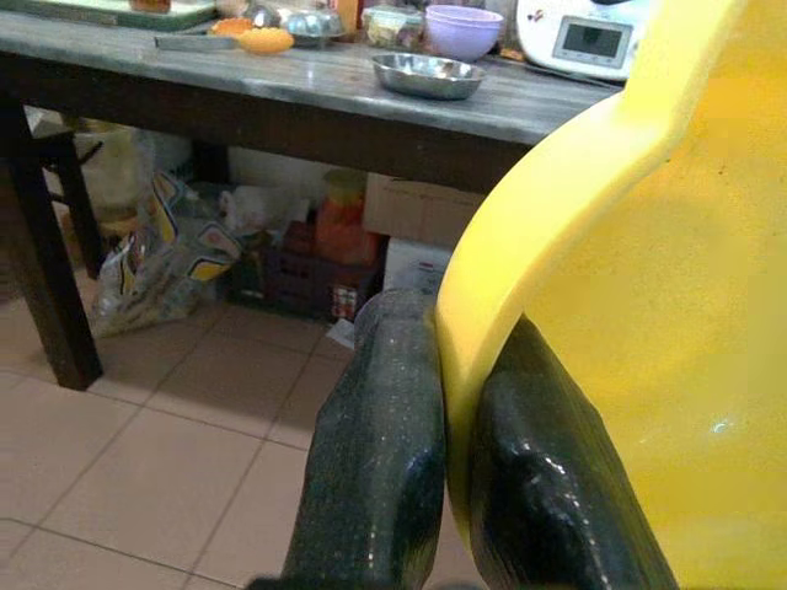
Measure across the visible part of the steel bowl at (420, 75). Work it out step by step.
True size ≈ 12.9 cm
Endpoints: (374, 67), (478, 85)
Size in pixels = √((478 - 374)² + (85 - 67)²) = 106 px
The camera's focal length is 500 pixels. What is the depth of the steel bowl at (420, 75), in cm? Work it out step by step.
Distance from the camera = focal length · true size / size in pixels = 500 · 12.9 / 106 = 60.8 cm
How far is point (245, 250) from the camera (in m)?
1.26
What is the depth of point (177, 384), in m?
1.09
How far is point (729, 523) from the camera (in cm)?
14.3
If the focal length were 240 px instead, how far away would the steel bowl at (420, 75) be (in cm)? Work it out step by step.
Distance from the camera = focal length · true size / size in pixels = 240 · 12.9 / 106 = 29.2 cm
